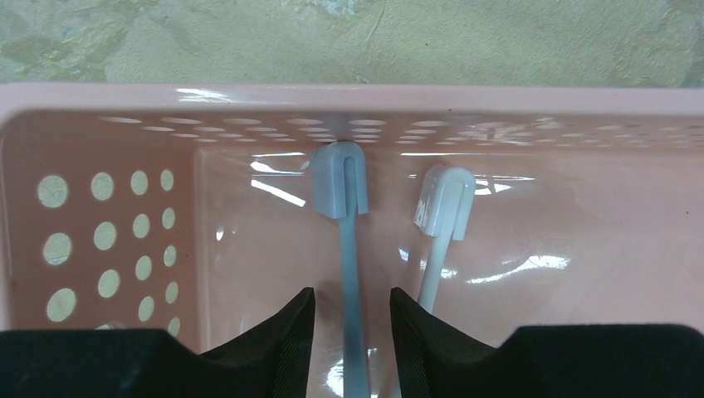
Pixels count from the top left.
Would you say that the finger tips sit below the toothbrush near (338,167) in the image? yes
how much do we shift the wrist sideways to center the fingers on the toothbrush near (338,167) 0.5 cm to the left
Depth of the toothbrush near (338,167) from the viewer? 12.9 cm
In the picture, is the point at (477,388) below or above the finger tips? below
